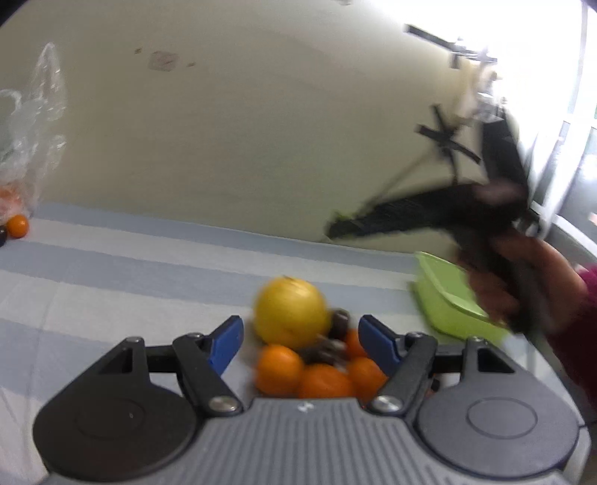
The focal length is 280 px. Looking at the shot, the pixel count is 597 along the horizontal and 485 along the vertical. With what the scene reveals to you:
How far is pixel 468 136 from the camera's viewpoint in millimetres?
471

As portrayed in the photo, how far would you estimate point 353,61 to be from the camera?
32.9 centimetres

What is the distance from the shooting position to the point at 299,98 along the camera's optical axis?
1.120ft

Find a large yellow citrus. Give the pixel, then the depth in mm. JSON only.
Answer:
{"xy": [291, 311], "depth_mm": 207}

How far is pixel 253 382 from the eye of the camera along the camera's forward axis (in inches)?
7.54

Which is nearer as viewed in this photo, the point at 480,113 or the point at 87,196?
the point at 87,196

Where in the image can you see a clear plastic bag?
(27,123)

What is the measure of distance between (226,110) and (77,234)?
0.810 ft

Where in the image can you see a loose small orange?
(18, 225)

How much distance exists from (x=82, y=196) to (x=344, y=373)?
1.319ft

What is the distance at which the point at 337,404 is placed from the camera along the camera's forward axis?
59mm

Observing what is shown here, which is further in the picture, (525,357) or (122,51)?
(525,357)

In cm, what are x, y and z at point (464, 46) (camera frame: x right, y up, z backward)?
(29.5, 38.7, -33.9)

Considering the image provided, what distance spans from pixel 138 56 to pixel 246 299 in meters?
0.33

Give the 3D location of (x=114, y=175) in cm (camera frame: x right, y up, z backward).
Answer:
(-26.2, 10.9, -30.2)

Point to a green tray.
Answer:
[451, 298]

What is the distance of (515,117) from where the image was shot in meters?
0.49

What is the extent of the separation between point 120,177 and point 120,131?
6.4 centimetres

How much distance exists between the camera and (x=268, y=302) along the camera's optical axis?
21.0 centimetres

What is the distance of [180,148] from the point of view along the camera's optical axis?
0.32 m

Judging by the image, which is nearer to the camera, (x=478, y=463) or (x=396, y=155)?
(x=478, y=463)
